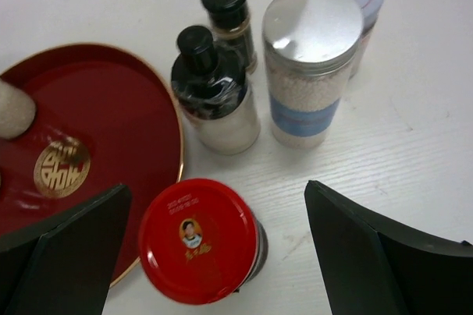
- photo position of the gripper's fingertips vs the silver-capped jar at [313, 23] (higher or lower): lower
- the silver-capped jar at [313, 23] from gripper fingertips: 4.3in
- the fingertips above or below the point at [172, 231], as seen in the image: above
